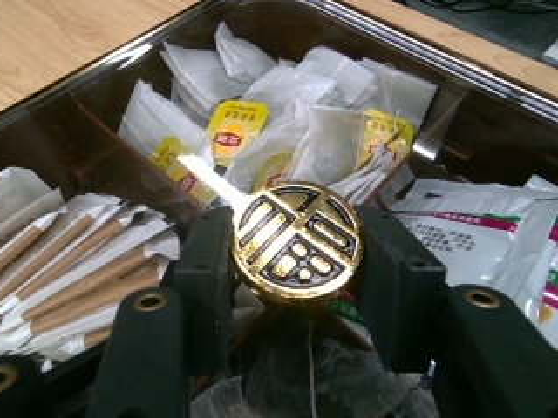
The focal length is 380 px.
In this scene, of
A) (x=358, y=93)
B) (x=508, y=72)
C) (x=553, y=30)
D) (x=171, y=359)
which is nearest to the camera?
(x=171, y=359)

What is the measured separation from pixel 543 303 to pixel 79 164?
0.635 ft

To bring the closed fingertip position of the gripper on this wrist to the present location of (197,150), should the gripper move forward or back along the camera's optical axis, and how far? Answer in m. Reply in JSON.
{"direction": "forward", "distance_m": 0.044}

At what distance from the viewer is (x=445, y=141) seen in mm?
194

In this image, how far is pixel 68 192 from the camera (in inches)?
6.83

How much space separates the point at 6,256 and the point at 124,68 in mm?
94

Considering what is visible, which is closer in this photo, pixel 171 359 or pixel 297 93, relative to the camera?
pixel 171 359

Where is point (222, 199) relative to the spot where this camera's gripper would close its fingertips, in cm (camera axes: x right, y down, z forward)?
(-2.4, -1.0, 3.0)

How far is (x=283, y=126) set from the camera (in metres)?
0.152

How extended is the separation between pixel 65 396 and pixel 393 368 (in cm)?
5.9

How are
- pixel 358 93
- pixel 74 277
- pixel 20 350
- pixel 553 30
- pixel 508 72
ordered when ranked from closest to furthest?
pixel 20 350 → pixel 74 277 → pixel 358 93 → pixel 508 72 → pixel 553 30

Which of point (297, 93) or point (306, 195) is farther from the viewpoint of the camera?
point (297, 93)

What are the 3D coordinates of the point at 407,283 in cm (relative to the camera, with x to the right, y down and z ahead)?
(2.3, 1.3, 6.9)

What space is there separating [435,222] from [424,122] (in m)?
0.054

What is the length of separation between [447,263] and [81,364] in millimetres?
121

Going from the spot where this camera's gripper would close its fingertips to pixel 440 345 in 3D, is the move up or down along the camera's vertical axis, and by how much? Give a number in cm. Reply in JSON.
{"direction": "down", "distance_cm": 1.9}

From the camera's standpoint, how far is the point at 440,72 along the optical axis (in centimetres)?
17.6

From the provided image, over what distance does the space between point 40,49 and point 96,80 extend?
0.485ft

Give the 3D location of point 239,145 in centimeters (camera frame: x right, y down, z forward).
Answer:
(-1.7, -2.7, 16.0)

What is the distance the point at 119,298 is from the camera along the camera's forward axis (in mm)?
119

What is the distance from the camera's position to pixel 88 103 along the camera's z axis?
16.1cm

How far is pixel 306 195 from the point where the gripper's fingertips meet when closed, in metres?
0.023

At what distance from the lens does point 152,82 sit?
0.179 meters

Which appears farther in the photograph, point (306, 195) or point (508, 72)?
point (508, 72)

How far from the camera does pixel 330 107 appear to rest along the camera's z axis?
156 mm

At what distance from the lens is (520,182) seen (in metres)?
0.183

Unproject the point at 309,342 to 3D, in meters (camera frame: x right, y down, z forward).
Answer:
(0.009, 0.038, 0.110)
